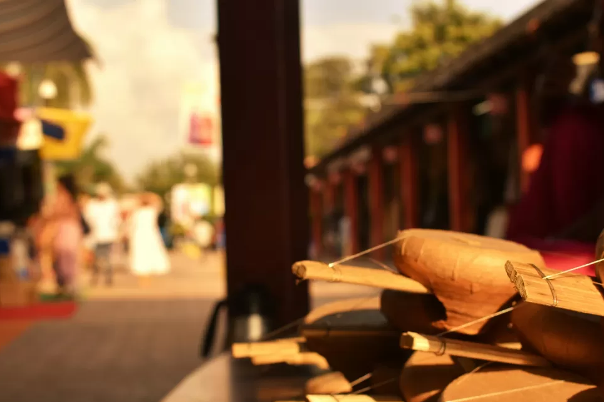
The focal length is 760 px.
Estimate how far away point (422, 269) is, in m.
0.84
